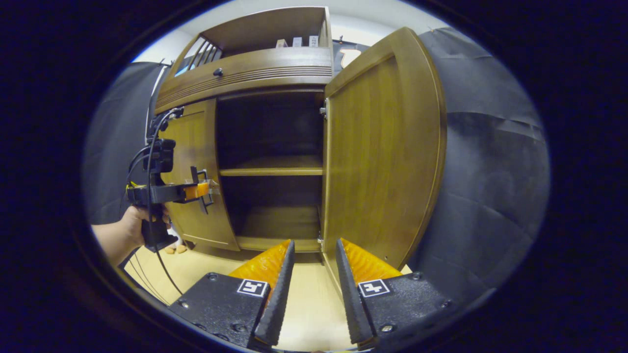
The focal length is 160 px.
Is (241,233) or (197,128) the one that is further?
(241,233)

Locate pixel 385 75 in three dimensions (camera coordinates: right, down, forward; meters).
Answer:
(0.068, -0.114, 0.107)

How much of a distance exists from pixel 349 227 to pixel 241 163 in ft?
1.27

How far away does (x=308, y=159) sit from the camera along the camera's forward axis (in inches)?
20.73

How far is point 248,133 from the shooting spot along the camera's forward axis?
0.59m

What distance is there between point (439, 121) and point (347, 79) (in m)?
0.17

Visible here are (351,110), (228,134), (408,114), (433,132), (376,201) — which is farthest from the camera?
(228,134)

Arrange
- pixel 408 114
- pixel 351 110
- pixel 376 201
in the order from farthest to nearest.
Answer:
1. pixel 351 110
2. pixel 376 201
3. pixel 408 114

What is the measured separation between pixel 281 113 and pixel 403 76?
57.6 centimetres

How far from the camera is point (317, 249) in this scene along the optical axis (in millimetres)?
458

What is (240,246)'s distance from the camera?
450mm

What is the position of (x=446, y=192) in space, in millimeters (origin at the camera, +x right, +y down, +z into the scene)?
(604, 66, 530)

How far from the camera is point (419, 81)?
0.07 m

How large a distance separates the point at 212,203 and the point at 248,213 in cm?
31.5

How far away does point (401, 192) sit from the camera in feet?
0.39

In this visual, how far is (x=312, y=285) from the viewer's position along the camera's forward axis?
389mm

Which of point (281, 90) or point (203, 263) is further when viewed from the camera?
point (203, 263)

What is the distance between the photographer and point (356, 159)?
0.20 metres

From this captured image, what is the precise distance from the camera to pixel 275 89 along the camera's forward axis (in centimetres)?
29.3

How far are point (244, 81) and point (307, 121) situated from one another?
36.3cm

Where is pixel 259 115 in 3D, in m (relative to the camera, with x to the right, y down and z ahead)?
(-0.227, -0.302, 0.568)

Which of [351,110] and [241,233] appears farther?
[241,233]

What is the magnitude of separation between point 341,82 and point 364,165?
0.536 ft
